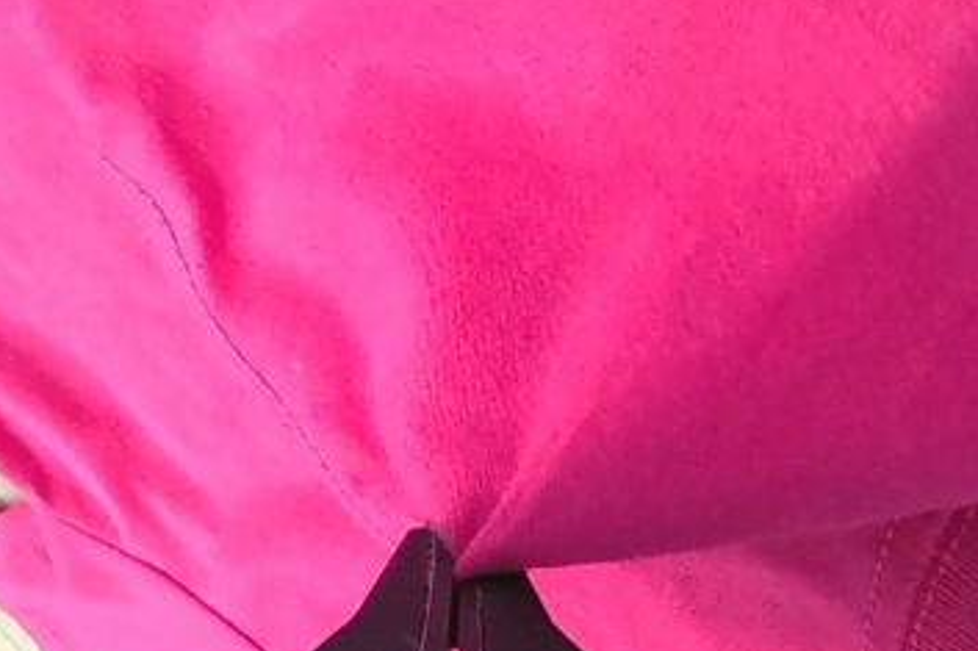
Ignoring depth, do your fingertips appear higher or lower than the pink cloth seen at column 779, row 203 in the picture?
lower
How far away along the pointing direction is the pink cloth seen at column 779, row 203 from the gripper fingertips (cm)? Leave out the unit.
1.0
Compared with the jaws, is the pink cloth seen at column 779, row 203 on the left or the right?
right
